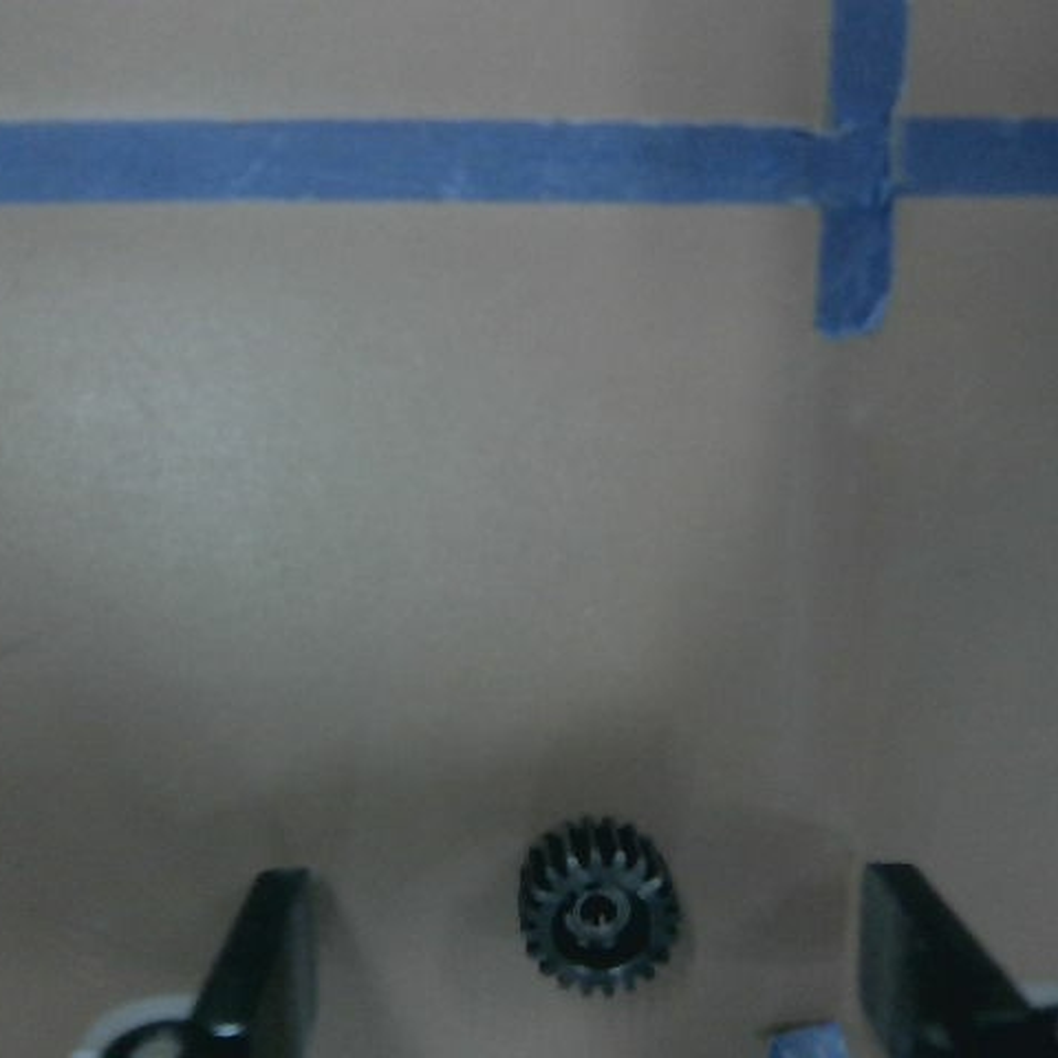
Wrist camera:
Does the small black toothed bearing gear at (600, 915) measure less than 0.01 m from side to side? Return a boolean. false
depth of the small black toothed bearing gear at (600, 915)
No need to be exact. 14 cm
